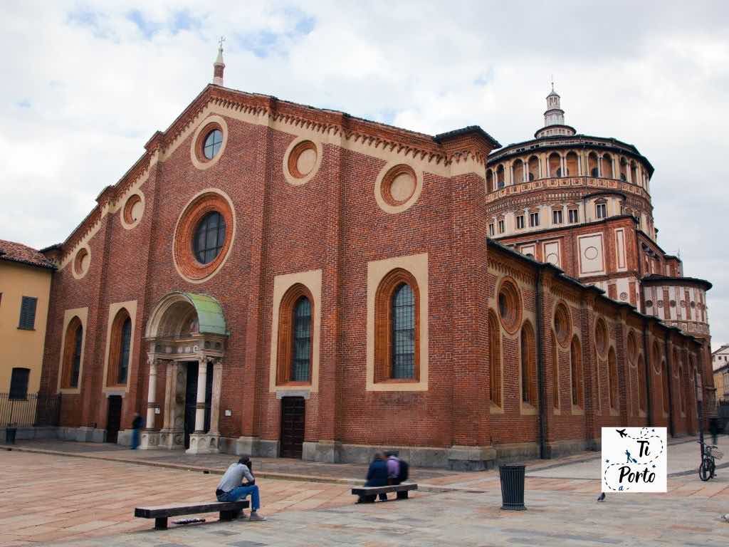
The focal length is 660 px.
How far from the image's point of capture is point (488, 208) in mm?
52812

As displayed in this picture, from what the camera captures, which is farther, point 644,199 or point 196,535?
point 644,199

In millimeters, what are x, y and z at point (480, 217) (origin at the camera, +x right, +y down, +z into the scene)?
(3368, -1627, 19156)

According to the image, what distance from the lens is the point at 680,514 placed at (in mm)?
11078

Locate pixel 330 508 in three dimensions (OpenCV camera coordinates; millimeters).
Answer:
(-605, 4212, 11781)

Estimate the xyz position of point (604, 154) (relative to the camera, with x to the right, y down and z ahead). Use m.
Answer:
(18.25, -9.03, 50.12)

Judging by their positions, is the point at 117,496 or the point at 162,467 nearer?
the point at 117,496

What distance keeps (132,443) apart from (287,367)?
735cm

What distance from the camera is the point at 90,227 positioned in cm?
3102

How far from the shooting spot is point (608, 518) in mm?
10719

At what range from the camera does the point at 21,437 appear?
28.8 metres

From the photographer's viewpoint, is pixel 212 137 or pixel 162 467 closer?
pixel 162 467

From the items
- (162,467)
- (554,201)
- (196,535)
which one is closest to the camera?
(196,535)

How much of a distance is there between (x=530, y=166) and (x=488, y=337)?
34.0 metres

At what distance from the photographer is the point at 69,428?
29125 mm

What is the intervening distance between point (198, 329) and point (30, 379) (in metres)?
12.0

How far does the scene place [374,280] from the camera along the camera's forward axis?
20.6 m

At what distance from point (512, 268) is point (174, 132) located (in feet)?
51.7

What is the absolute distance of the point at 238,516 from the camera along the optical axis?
10.7 meters

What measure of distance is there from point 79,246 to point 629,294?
33787 mm

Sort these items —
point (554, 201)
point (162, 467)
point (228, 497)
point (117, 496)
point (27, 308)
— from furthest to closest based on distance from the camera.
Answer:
point (554, 201) > point (27, 308) > point (162, 467) > point (117, 496) > point (228, 497)

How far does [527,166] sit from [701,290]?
15.7 meters

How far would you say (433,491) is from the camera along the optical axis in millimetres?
14273
